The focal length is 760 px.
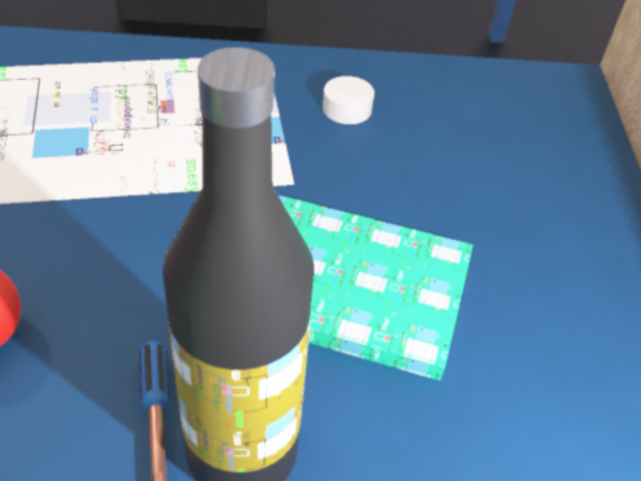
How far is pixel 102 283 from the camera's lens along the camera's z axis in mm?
604

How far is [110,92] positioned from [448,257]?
391mm

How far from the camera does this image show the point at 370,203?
2.264 ft

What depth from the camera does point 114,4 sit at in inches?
91.46

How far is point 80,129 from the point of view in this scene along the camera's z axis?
73.4cm

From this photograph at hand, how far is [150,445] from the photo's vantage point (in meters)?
0.50

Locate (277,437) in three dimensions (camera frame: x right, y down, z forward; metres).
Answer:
(-0.025, 0.116, 0.445)

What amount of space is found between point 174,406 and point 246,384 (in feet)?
0.53

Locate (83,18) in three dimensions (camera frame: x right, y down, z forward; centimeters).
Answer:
(-70.5, -65.8, 225.8)

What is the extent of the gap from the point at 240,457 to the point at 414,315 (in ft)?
0.64

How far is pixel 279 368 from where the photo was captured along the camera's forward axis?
0.39 meters

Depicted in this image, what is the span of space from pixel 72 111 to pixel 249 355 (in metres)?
0.47

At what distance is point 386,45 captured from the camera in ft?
7.41

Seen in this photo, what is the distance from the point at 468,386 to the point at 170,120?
1.285ft

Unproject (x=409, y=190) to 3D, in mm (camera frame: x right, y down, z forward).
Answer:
(82, -46, 705)

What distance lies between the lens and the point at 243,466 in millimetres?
453

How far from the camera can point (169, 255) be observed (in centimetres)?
36.7
